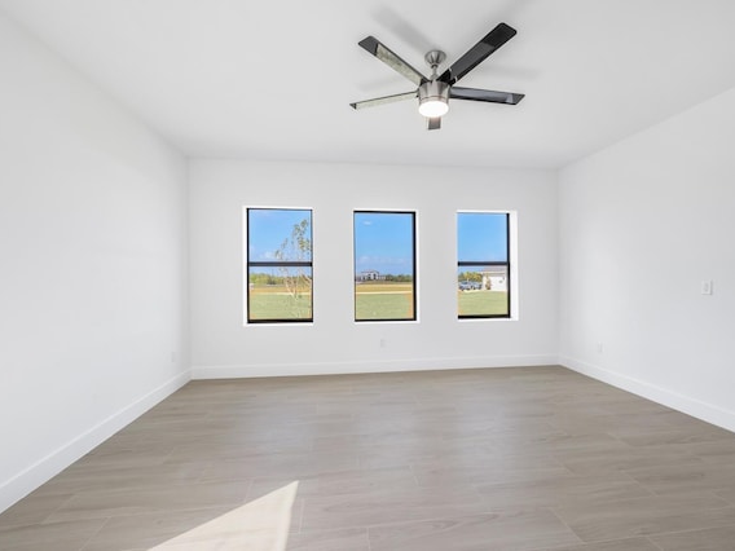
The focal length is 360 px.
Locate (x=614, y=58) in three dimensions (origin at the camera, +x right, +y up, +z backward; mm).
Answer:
(1606, 1410, -2287)

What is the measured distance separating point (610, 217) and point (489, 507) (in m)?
3.42

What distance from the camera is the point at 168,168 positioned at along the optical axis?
3.85 metres

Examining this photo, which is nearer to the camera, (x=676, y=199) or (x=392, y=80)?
(x=392, y=80)

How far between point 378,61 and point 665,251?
3.06 meters

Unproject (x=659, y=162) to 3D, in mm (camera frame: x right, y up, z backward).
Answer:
(2732, 1059, -3273)

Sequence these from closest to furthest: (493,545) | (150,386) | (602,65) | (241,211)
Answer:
(493,545) < (602,65) < (150,386) < (241,211)

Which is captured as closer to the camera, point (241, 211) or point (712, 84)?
point (712, 84)

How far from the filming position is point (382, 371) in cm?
451

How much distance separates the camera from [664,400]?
3203mm

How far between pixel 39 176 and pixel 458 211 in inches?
157

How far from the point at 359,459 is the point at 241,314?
2.56 meters

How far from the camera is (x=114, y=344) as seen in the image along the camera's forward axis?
2886 millimetres

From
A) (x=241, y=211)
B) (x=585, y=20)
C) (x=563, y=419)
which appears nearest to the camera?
(x=585, y=20)

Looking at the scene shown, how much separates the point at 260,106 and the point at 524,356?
420 cm

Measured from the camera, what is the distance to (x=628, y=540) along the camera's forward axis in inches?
61.9

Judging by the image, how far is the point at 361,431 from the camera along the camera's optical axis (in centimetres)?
280

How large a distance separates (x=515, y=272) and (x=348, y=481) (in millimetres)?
3563

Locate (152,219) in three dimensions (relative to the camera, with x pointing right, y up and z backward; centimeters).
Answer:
(-204, 54, -351)

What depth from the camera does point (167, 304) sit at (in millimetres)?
3785

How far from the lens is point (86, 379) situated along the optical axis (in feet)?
8.37

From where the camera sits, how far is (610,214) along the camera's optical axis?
12.7ft

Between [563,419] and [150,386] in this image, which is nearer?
[563,419]
